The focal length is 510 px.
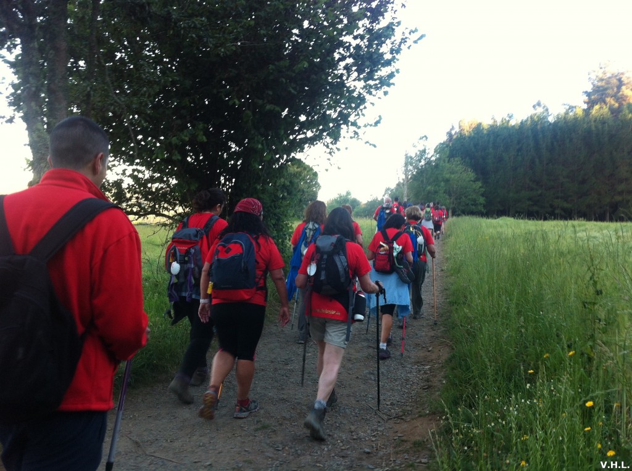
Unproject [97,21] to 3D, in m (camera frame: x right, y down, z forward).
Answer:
(-2.73, -2.66, 6.41)

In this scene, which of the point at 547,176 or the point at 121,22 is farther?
the point at 547,176

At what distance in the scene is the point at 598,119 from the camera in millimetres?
53031

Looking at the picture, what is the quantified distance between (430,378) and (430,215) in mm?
16169

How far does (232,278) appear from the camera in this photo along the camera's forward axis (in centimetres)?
465

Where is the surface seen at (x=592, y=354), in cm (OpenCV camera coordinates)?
(201, 87, 374)

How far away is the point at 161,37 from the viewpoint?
7.73 meters

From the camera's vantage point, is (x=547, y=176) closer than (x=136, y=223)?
No

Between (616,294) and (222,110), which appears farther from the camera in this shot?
(222,110)

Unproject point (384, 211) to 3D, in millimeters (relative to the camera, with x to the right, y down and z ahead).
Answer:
(1814, -626, 13562)

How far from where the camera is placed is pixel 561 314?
15.4 feet

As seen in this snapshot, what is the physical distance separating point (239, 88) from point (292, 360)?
4379 millimetres

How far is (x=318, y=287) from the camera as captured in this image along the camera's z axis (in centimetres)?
486

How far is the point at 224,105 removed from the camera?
8852 millimetres

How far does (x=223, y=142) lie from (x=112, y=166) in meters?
2.02

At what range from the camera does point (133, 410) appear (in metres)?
5.25

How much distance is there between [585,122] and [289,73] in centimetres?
5560

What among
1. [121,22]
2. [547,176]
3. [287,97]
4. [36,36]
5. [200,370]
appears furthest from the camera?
[547,176]

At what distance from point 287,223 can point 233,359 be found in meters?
6.36

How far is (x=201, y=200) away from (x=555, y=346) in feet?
12.6

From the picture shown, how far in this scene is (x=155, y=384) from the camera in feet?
19.5

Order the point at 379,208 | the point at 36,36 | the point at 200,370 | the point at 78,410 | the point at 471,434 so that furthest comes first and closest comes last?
the point at 379,208, the point at 200,370, the point at 36,36, the point at 471,434, the point at 78,410

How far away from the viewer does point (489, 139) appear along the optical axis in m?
63.6
